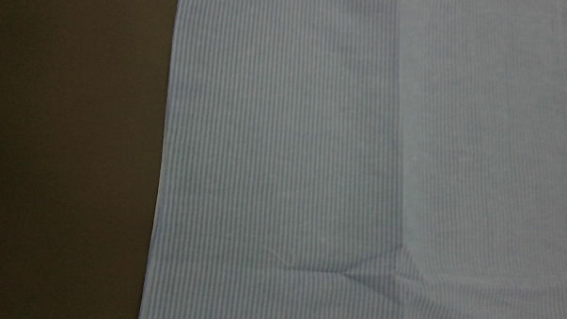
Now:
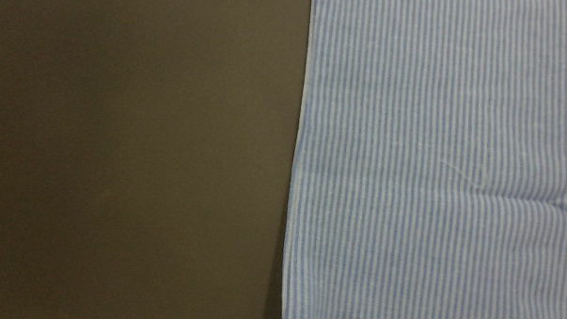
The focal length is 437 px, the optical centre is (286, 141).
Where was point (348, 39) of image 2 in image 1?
[193, 154]
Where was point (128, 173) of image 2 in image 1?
[12, 270]
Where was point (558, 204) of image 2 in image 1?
[347, 274]
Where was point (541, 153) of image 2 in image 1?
[335, 237]
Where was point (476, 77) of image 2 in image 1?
[290, 181]
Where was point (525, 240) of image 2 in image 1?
[322, 303]
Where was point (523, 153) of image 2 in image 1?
[322, 238]
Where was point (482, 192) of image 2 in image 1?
[292, 268]
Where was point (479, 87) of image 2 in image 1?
[291, 189]
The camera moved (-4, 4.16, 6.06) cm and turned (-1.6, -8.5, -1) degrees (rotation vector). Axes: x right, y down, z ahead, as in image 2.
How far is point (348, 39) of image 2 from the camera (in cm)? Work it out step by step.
Match in image 1: (193, 154)
Lens distortion: small
Without the rotation = (193, 154) rotated by (1.6, 8.5, 1) degrees = (259, 141)
Disparity in y = 141 - 39 = 102 px
Pixels from centre = 141 - 141 = 0 px
Depth = (focal length * move down - pixels from centre * move ahead) / disparity = (437 * 4.16 - 0 * 6.06) / 102 = (1817.92 - 0) / 102 = 1817.92 / 102 = 17.8 cm
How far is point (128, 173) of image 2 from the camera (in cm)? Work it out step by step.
Match in image 1: (12, 270)
Lens distortion: small
Without the rotation = (12, 270) rotated by (1.6, 8.5, 1) degrees = (95, 244)
Disparity in y = 244 - 173 = 71 px
Pixels from centre = 244 - 141 = 103 px
Depth = (focal length * move down - pixels from centre * move ahead) / disparity = (437 * 4.16 - 103 * 6.06) / 71 = (1817.92 - 624.18) / 71 = 1193.74 / 71 = 16.8 cm
